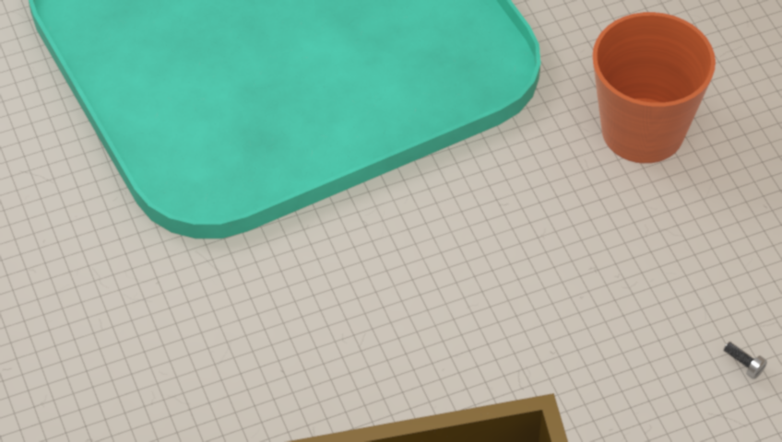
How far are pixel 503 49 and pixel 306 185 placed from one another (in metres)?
0.181

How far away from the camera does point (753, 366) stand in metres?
1.413

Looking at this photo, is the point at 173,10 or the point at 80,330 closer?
the point at 80,330

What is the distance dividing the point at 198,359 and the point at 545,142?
28.8 cm

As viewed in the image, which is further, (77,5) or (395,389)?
(77,5)

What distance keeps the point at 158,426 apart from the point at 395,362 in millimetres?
156

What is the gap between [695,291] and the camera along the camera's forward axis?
4.798 ft

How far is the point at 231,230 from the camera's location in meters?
1.483

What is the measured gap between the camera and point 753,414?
4.620ft

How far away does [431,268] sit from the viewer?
147.3 cm

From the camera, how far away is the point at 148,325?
1.446m

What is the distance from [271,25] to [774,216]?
0.379m

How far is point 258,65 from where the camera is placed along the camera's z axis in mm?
1569

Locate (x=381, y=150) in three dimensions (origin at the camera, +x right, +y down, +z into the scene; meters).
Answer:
(-0.007, -0.048, 1.526)

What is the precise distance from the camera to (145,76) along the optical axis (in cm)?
156.3

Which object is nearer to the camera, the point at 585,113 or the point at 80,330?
the point at 80,330

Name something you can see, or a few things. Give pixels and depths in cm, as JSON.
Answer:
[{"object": "bolt", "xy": [746, 360], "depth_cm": 141.9}]

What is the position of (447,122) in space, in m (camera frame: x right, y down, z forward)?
(0.039, -0.068, 1.540)
